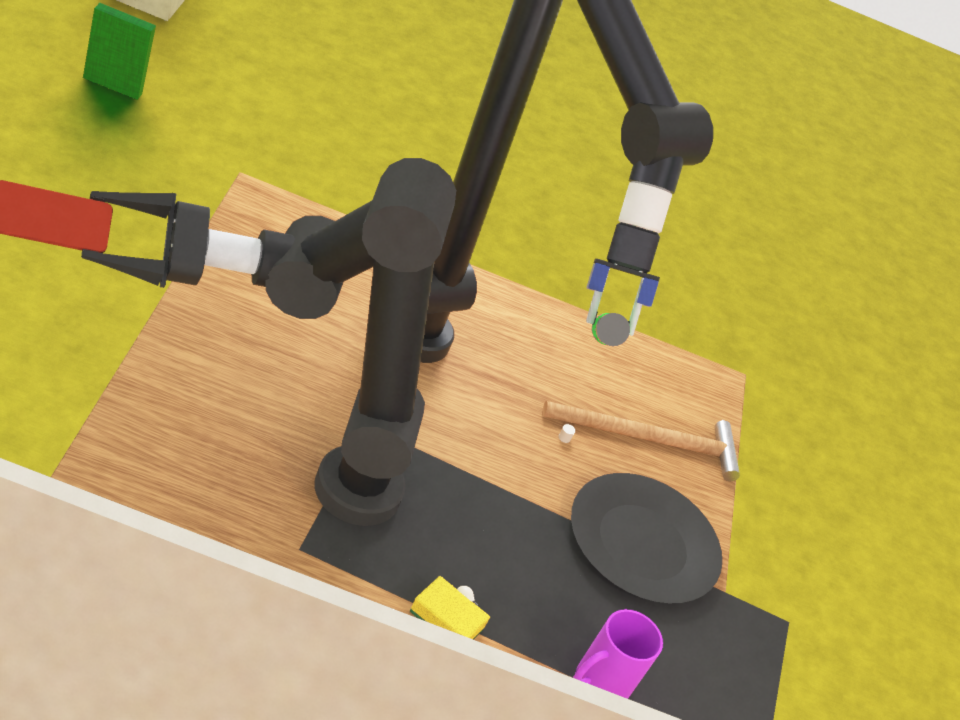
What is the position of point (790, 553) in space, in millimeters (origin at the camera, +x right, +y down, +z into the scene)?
(783, 488, 3648)

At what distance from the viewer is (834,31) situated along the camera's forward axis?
5922mm

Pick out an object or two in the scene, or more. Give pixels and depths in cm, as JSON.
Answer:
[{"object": "hammer", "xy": [655, 434], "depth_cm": 230.4}, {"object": "mug", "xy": [615, 664], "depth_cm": 186.1}]

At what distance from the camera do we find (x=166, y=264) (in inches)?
71.72

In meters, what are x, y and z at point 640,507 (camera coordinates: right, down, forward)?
(0.244, 0.224, 2.200)

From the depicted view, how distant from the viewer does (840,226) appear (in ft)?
15.911

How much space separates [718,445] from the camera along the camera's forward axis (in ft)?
7.642

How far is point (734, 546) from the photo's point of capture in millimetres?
3601

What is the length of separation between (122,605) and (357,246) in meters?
0.549

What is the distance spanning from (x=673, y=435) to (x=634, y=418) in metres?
0.073

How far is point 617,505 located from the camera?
218.7 cm

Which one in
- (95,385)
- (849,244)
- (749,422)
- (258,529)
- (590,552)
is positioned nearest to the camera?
(258,529)

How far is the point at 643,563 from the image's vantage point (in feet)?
6.954

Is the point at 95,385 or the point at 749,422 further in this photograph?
the point at 749,422

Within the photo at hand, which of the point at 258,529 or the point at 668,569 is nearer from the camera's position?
the point at 258,529

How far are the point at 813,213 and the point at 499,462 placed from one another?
2960 millimetres

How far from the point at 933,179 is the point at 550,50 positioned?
1.494 metres

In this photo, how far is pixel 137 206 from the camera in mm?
1839
